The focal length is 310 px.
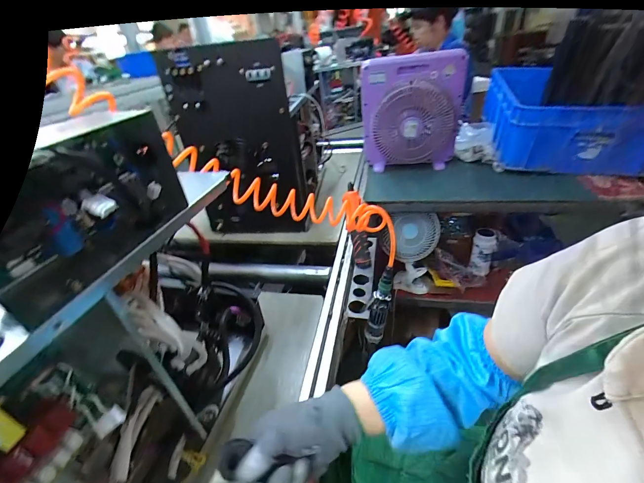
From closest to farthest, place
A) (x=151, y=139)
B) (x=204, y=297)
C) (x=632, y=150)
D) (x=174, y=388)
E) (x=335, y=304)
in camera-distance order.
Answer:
(x=151, y=139), (x=174, y=388), (x=204, y=297), (x=335, y=304), (x=632, y=150)

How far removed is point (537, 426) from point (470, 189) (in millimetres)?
899

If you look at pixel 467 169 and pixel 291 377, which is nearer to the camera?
pixel 291 377

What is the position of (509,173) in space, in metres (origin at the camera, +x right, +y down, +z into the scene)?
(0.593, -0.216, 0.966)

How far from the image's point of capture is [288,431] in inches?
12.36

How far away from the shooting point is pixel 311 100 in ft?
2.667

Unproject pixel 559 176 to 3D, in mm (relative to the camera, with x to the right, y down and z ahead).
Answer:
(715, -197, 921)

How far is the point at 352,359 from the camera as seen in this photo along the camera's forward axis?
1.176 meters

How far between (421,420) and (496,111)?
118.4 centimetres

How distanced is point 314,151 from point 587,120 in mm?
771

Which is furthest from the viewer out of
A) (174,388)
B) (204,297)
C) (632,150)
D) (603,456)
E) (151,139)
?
(632,150)

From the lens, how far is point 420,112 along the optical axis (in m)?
0.974

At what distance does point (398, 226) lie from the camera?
103.0 cm

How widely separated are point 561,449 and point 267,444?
250mm

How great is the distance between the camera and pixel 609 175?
0.889m

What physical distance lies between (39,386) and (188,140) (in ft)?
2.114

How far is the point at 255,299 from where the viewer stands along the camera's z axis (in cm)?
56.0

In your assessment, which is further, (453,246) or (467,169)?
(453,246)

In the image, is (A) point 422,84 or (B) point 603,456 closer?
(B) point 603,456

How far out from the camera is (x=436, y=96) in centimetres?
97.6

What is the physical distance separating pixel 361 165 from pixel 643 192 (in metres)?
0.796

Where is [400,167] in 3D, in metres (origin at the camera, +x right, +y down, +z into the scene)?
(0.272, -0.256, 1.063)

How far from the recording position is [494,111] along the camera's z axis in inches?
46.40
